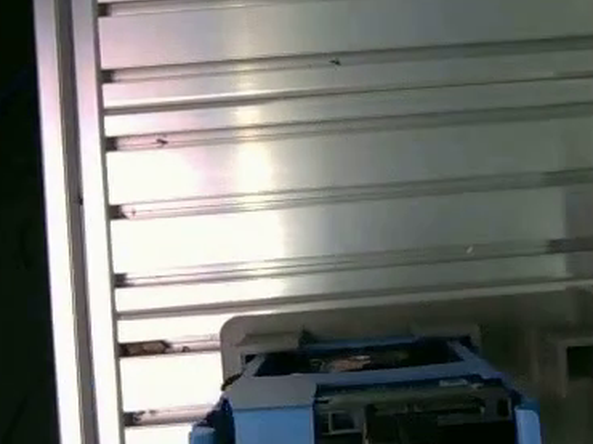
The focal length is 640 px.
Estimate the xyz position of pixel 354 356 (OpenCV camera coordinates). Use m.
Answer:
(0.029, 0.066, 0.312)

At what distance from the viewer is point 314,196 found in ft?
1.23

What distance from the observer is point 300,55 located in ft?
1.23

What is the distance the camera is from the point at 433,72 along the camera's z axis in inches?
14.46

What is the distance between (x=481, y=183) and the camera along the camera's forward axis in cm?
36.4

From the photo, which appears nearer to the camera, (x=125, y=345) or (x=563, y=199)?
(x=563, y=199)

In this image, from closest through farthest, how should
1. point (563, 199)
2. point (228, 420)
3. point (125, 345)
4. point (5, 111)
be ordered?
point (228, 420) → point (563, 199) → point (125, 345) → point (5, 111)

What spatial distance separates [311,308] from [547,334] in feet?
0.44

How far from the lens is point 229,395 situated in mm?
236

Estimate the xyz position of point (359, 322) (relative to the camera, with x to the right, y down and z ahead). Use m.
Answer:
(0.037, 0.058, 0.366)

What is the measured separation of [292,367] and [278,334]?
0.211ft

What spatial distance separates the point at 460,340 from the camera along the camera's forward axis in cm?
33.7

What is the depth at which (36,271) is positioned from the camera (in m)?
1.24

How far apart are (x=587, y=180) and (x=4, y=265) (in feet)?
3.76

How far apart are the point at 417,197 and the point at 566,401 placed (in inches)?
5.73

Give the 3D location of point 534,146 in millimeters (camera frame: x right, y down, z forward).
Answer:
(140, -44, 362)

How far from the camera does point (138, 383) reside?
37.9 centimetres

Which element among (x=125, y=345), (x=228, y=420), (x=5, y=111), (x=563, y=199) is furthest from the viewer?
(x=5, y=111)

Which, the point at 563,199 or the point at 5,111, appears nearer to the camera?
the point at 563,199

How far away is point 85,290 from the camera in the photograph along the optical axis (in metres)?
0.39

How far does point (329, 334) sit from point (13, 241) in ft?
3.40

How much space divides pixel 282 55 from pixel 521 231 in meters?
0.17
